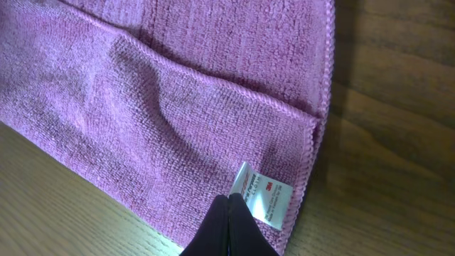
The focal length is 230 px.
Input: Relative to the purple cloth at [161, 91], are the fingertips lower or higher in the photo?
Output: The fingertips are lower in the photo.
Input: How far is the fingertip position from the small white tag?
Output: That's about 2.6 centimeters.
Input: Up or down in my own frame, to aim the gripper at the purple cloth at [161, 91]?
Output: The gripper should go up.
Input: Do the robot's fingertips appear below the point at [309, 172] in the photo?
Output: Yes.
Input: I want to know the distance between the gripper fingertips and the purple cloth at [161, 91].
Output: Something like 7.7 centimeters.
